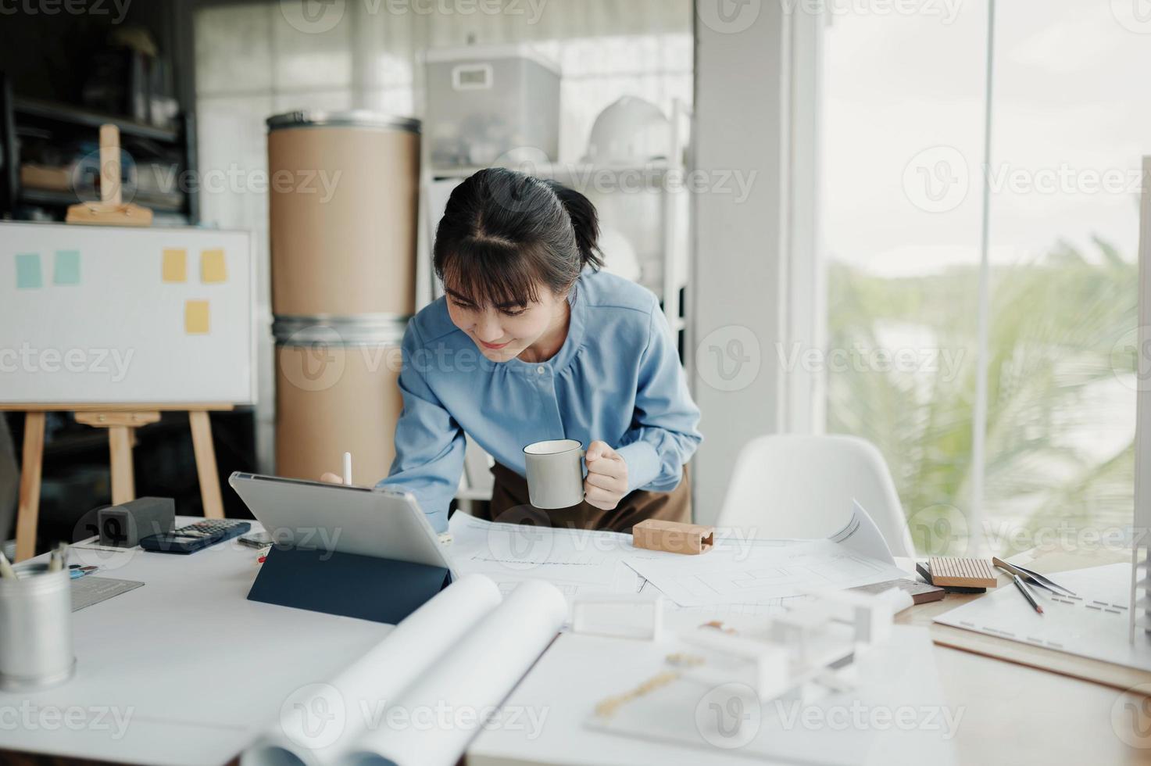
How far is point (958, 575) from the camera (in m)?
1.103
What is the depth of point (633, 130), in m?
2.699
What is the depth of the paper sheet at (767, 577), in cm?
115.2
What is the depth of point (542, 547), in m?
1.278
